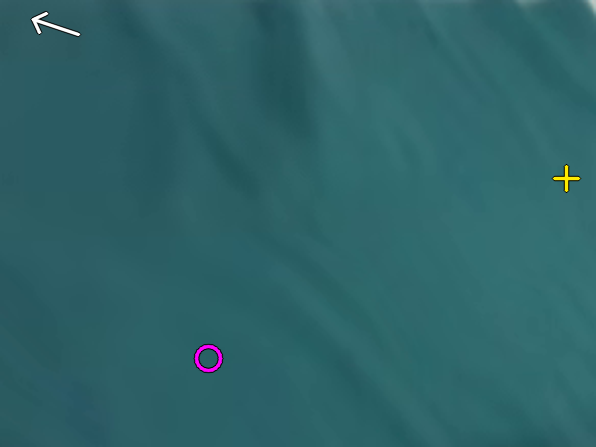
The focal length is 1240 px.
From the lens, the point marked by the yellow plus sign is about 21.5in away.
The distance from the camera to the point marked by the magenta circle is 13.6in.
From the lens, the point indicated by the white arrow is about 17.0in away.
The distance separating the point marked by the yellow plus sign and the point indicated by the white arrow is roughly 9.5in.
